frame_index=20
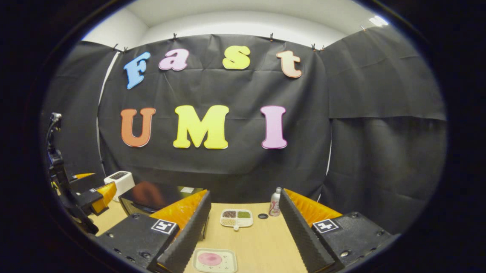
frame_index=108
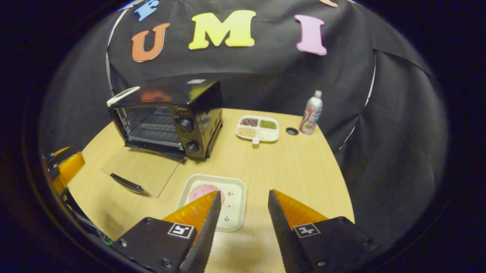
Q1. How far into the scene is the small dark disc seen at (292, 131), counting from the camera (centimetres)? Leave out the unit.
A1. 50.9

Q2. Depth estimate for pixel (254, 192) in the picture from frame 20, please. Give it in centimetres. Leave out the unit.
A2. 80.5

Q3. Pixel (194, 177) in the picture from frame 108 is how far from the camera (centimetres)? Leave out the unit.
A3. 30.6

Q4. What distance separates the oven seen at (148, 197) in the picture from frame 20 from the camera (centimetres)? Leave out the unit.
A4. 39.6

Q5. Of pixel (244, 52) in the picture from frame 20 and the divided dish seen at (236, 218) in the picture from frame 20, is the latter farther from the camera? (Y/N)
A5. N

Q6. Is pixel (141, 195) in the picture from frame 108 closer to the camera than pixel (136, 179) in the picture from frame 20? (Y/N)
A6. Y

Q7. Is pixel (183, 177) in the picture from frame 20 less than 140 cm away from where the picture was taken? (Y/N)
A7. Y

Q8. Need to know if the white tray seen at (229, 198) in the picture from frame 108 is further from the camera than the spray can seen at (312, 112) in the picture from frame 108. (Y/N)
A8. N

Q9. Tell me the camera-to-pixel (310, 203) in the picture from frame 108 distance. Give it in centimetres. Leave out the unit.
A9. 25.6

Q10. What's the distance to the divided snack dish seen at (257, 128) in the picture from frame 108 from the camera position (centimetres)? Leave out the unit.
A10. 48.8

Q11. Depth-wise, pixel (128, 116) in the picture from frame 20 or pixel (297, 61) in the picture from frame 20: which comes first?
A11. pixel (128, 116) in the picture from frame 20

